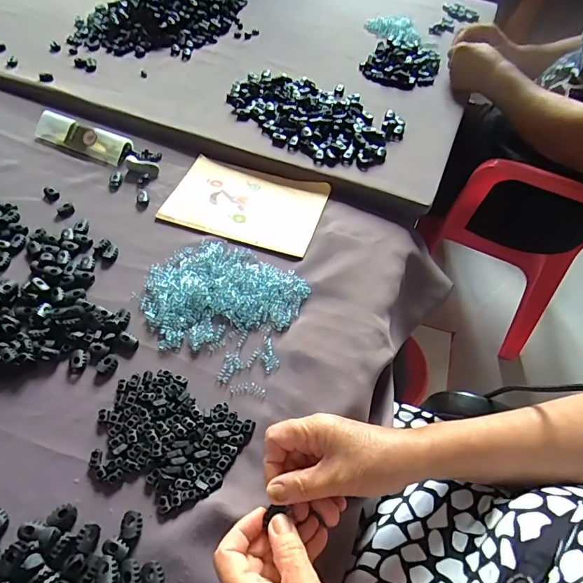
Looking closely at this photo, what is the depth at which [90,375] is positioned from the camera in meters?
0.442

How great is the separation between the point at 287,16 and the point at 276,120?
1.574 feet

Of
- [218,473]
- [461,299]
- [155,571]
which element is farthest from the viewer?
[461,299]

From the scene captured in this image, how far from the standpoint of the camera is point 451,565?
1.095 ft

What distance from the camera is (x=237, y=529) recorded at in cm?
33.0

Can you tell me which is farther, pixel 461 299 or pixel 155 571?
pixel 461 299

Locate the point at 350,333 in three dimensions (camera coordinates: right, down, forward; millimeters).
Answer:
(67, 47, 493)

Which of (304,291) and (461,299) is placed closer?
(304,291)

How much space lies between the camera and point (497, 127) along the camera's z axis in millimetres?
899

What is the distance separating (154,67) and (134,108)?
0.141 meters

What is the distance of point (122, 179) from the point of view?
0.633 meters

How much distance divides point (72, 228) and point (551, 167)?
747mm

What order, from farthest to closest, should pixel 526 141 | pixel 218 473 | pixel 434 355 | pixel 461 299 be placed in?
1. pixel 461 299
2. pixel 434 355
3. pixel 526 141
4. pixel 218 473

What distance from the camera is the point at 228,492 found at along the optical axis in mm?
373

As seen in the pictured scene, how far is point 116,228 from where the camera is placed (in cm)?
57.6

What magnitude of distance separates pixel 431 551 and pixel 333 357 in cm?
19.5

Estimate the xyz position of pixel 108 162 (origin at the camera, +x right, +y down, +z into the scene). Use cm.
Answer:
(-27.8, -19.5, 66.1)

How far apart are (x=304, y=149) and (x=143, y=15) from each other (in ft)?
1.634

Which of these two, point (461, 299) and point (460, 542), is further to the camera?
point (461, 299)

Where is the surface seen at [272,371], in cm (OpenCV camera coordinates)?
(-2.0, 8.4, 45.7)

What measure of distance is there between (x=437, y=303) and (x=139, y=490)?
46.2 centimetres

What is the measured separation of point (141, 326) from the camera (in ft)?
1.582

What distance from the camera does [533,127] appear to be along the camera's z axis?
2.375ft
